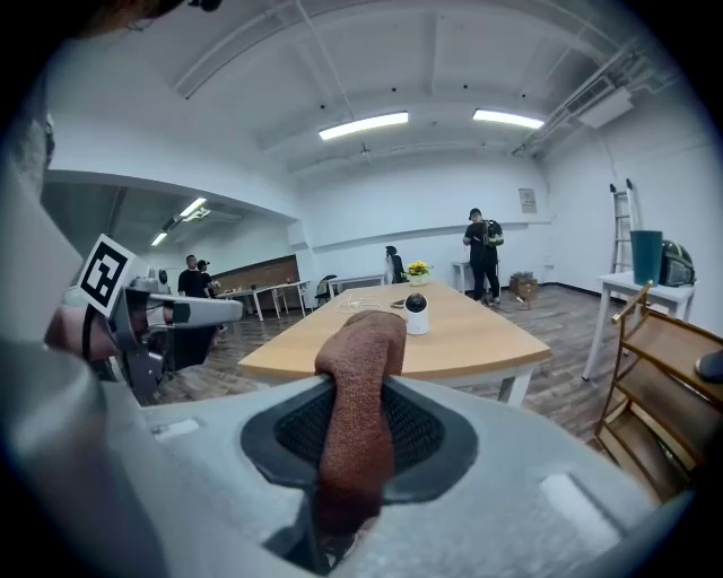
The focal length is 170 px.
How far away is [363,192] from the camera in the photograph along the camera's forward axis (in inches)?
128.90

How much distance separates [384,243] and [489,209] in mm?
2347

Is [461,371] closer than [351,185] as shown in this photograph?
Yes

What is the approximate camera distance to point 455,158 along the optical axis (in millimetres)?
2766

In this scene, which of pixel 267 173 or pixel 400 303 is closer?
pixel 400 303

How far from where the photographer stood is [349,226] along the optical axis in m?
3.471

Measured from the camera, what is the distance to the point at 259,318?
152.12 inches

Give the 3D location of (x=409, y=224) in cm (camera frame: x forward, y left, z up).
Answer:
(325.3, -93.9, 135.1)

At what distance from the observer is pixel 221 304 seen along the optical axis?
0.149m

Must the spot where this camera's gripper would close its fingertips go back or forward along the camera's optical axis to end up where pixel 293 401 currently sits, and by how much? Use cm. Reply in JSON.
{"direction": "back", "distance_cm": 4.5}

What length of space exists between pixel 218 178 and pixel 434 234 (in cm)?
373.1

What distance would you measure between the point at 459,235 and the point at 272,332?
4.085m

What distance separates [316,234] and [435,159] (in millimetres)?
3005

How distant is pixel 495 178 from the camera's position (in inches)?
105.16

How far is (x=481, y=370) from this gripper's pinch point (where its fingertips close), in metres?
0.314

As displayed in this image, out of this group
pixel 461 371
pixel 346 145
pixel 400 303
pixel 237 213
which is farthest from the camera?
pixel 237 213

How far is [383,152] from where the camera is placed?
2816 millimetres

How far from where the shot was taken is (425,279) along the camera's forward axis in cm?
121.6

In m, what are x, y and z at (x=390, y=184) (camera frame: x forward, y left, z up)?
(3.148, -0.560, 2.183)

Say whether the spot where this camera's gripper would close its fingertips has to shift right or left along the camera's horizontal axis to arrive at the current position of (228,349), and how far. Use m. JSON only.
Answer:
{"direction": "left", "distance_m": 2.118}

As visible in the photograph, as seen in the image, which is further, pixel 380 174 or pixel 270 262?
pixel 270 262

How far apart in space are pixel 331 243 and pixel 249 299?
2.914 meters

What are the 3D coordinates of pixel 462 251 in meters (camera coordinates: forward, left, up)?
(3.208, -2.066, 0.827)

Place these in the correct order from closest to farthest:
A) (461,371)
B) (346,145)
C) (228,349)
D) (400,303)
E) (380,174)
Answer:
(461,371), (400,303), (228,349), (346,145), (380,174)

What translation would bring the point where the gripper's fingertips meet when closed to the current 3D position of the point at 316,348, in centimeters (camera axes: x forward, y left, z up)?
(36.8, 12.7, -11.4)

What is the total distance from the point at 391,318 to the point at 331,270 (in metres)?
3.786

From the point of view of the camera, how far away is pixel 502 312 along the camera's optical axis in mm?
2129
